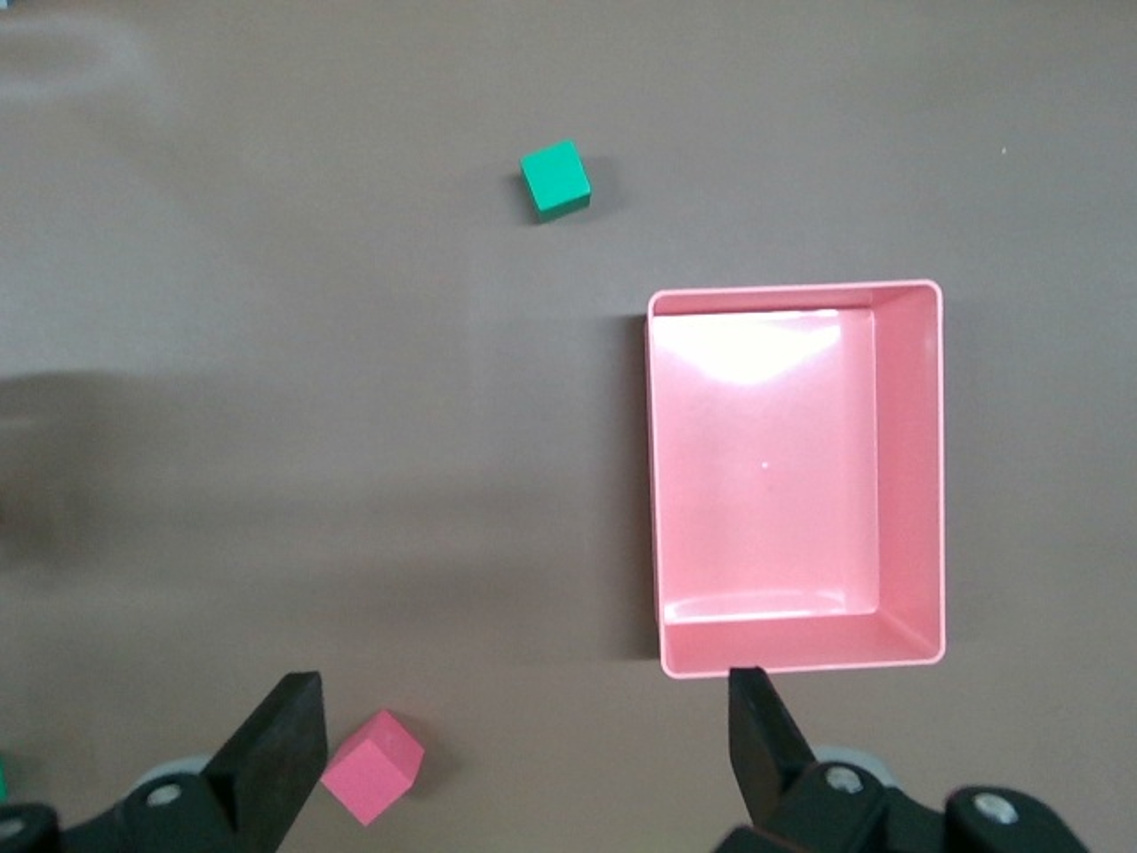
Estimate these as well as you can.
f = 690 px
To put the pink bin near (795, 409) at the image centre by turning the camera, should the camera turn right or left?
right
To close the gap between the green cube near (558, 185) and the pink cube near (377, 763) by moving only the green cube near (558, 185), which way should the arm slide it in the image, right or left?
left
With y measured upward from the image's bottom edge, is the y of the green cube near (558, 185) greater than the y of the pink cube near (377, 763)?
yes
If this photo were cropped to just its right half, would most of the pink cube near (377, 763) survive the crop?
no
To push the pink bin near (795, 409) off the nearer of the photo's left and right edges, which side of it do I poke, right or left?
left
